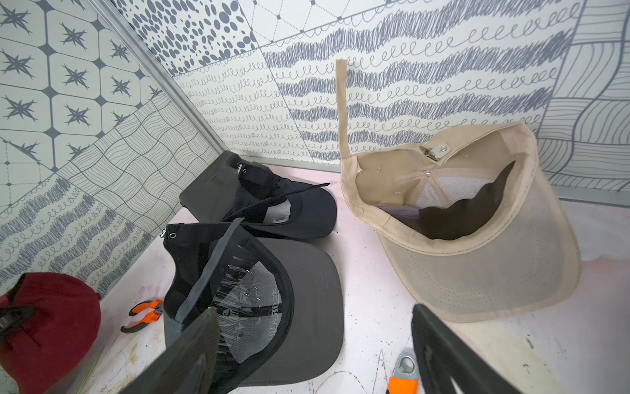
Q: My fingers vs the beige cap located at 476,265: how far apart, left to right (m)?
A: 0.194 right
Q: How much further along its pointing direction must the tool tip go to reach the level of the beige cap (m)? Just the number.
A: 0.137
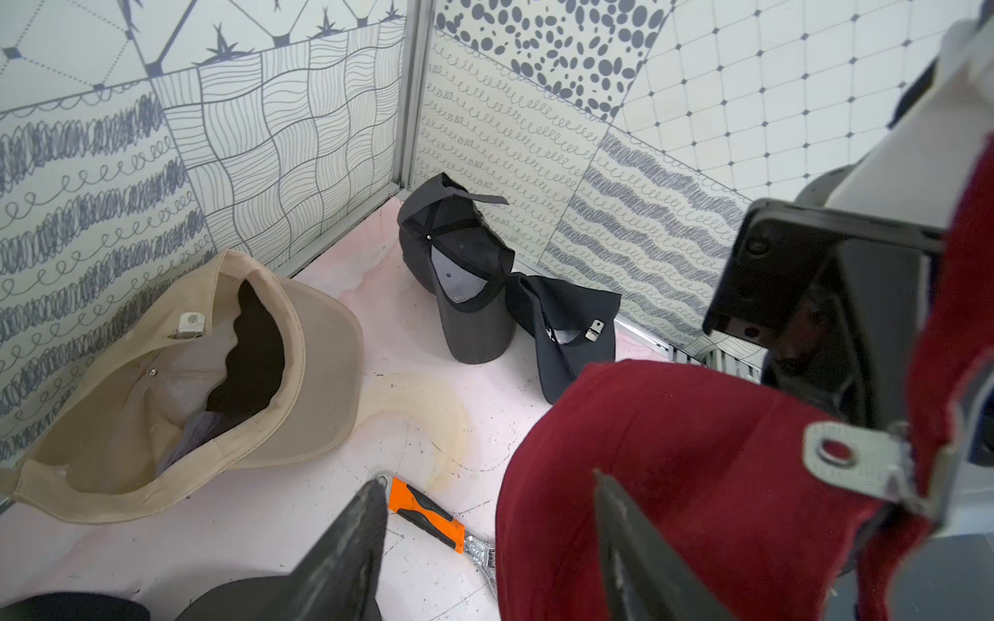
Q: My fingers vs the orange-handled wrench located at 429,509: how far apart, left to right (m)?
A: 0.066 left
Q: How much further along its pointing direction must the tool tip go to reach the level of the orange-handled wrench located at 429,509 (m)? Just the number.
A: 0.182
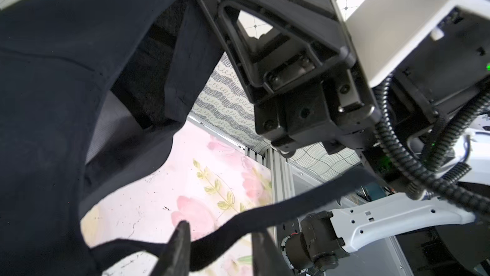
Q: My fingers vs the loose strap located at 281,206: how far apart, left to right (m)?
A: 0.025 right
